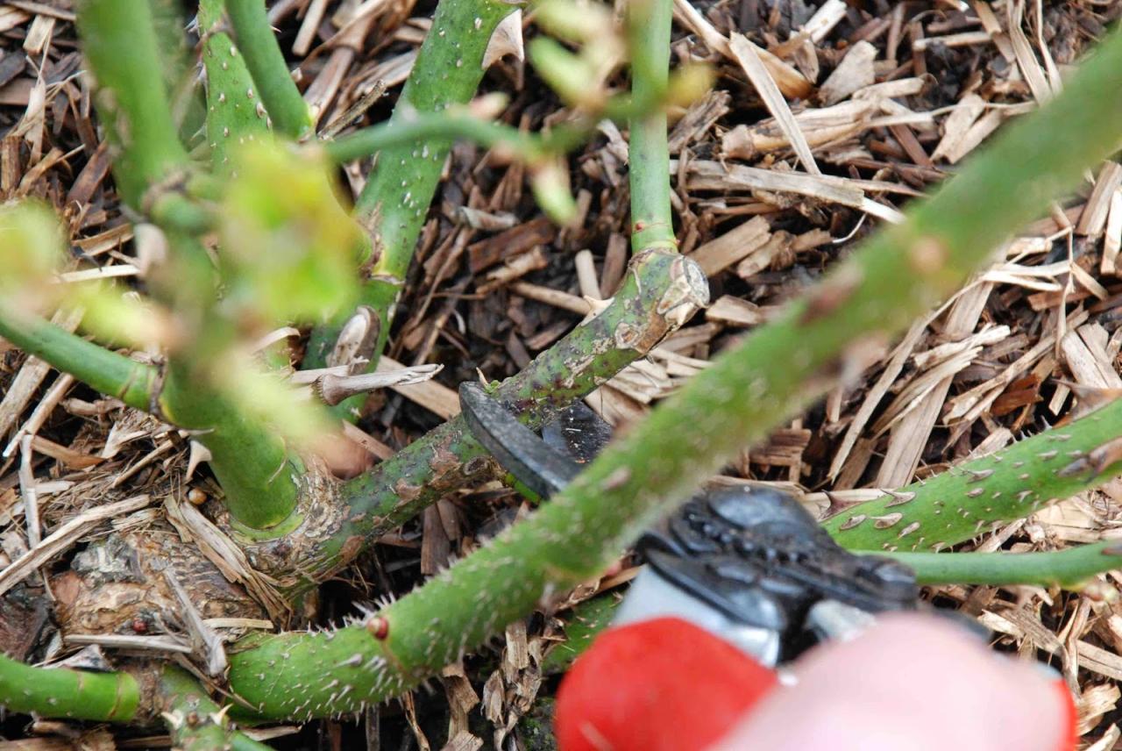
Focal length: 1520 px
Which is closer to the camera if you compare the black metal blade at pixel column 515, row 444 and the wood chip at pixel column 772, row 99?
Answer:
The black metal blade.
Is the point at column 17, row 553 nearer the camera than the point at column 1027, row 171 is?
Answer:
Nope.
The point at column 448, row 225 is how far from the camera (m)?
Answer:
Approx. 0.574 m.
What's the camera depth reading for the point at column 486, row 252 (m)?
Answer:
Approx. 0.564 m.
